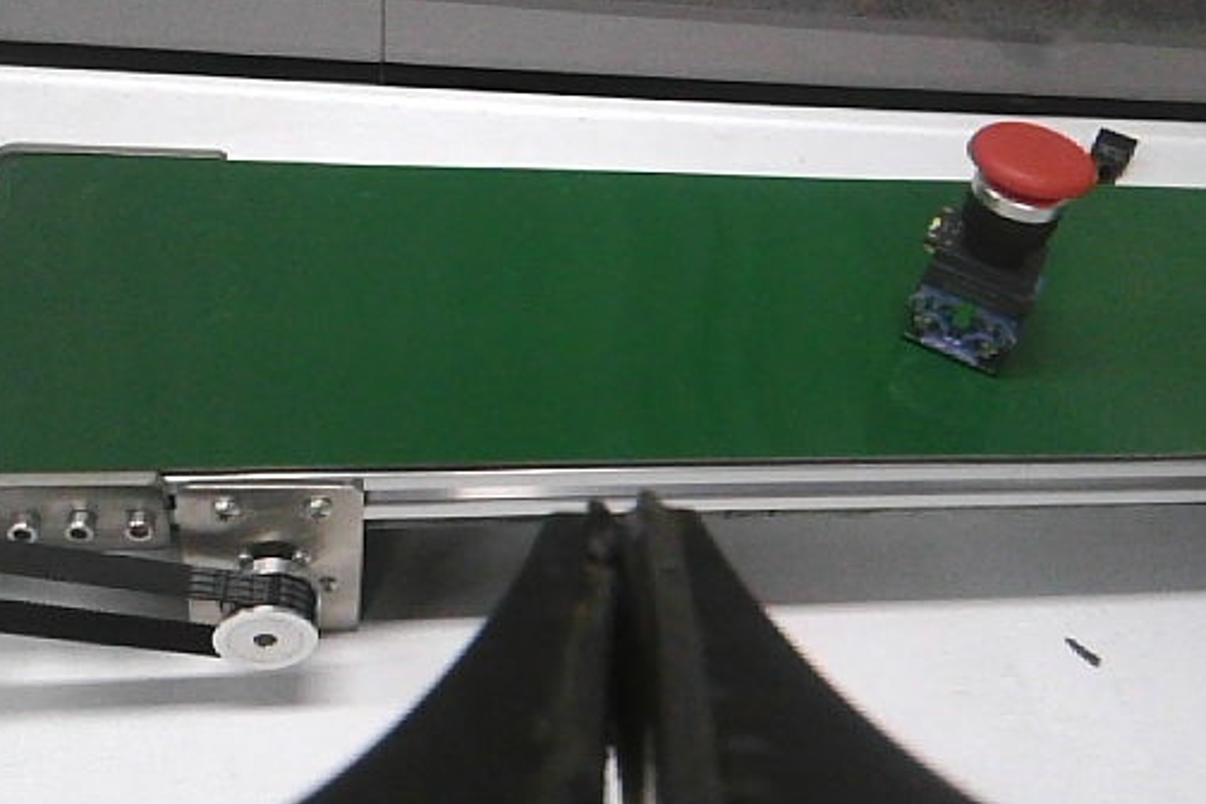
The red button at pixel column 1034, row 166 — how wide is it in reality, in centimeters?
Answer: I'd put it at 4.0 cm.
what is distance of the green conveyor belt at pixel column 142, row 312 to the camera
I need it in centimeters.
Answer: I'd estimate 36.6 cm.
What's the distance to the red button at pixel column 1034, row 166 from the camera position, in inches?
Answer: 14.8 in or so.
